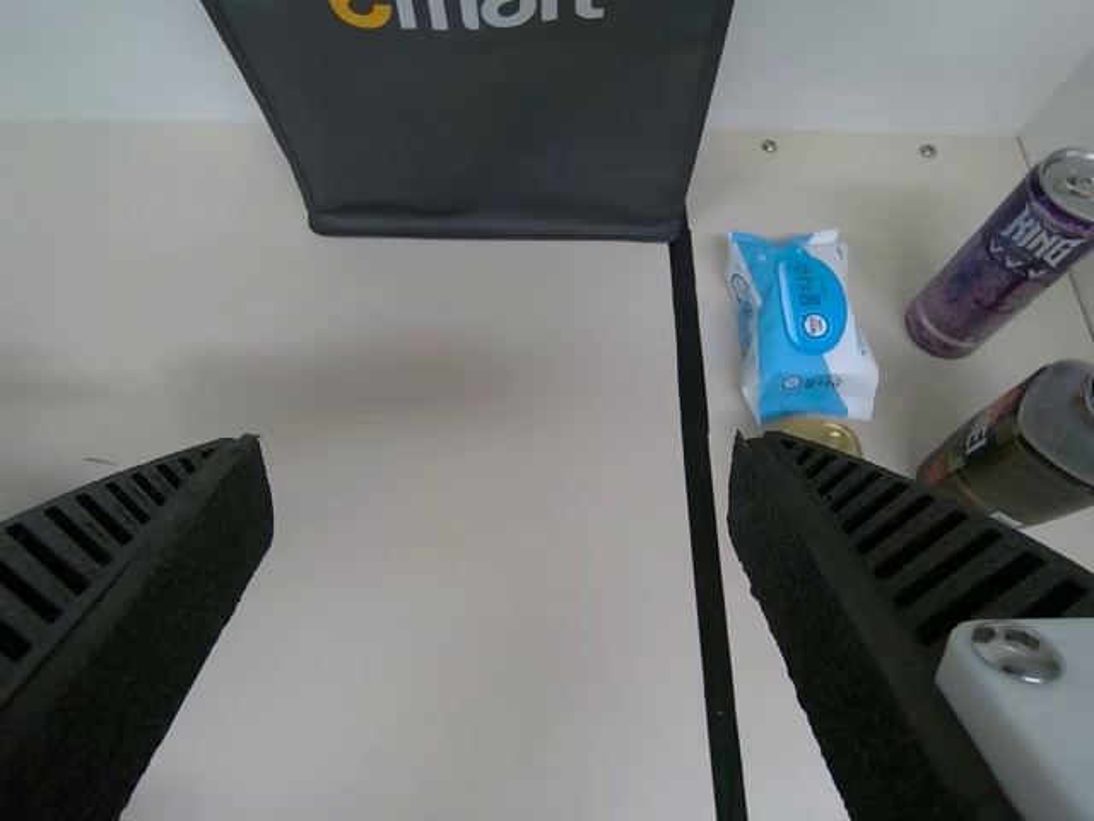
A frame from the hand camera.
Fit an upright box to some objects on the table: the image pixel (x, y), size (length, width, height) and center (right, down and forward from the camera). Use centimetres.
blue wet wipes pack: [805, 353]; [13.3, 8.7, 6.0]; [17.8, -6.0, 47.7] cm

